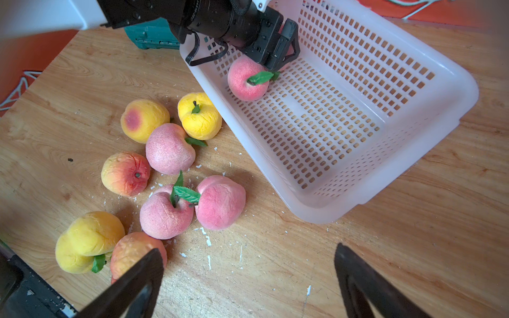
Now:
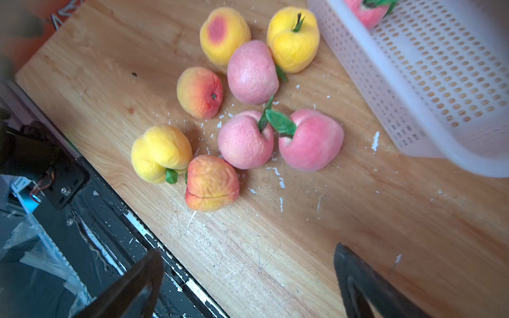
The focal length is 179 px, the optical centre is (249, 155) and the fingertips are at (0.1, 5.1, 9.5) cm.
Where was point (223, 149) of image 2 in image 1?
[143, 227]
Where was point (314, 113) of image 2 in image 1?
[215, 180]
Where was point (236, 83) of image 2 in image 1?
[152, 163]
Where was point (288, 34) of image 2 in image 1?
[190, 116]
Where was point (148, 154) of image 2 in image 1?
[70, 248]
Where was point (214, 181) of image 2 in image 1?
[134, 262]
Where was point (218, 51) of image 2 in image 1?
[137, 135]
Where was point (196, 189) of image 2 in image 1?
[116, 274]
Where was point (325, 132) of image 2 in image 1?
[219, 199]
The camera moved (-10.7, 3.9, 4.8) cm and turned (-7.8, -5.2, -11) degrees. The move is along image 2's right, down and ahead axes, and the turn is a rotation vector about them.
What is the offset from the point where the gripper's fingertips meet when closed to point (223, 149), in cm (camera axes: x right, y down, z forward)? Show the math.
Same point in image 1: (143, 227)
Lens distortion: small
With the camera's turn undone = (143, 227) rotated by (7.8, 5.2, 11) degrees = (159, 179)
Parallax in x = 159 − 223 = -64 px
Pixels from centre = 159 − 249 = -90 px
Depth = (focal length × move right − pixels from centre × move ahead) / parallax = (179 × (-10.7) − (-90) × 4.8) / (-64) = (-1915.3 − (-432)) / (-64) = -1483.3 / (-64) = 23.2 cm
Right of the camera = (x − centre x) × depth / focal length = (223 − 249) × 23.2 / 179 = -3.4 cm
Down from the camera = (y − centre y) × depth / focal length = (149 − 155) × 23.2 / 179 = -0.8 cm
Offset = (right, down, depth) − fingertips = (-3.4, -0.8, 23.2) − (0.1, 5.1, 9.5) = (-3.5, -5.9, 13.7) cm
Between the fingers? no
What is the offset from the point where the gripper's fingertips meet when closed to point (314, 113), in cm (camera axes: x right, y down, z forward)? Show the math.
Same point in image 1: (215, 180)
Lens distortion: small
With the camera's turn undone = (215, 180) rotated by (7.8, 5.2, 11) degrees = (230, 150)
Parallax in x = 230 − 314 = -84 px
Pixels from centre = 230 − 249 = -19 px
Depth = (focal length × move right − pixels from centre × move ahead) / parallax = (179 × (-10.7) − (-19) × 4.8) / (-84) = (-1915.3 − (-91.2)) / (-84) = -1824.1 / (-84) = 21.7 cm
Right of the camera ≈ 7.9 cm
Down from the camera ≈ -4.9 cm
Offset = (right, down, depth) − fingertips = (7.9, -4.9, 21.7) − (0.1, 5.1, 9.5) = (7.8, -10.0, 12.2) cm
Between the fingers? no
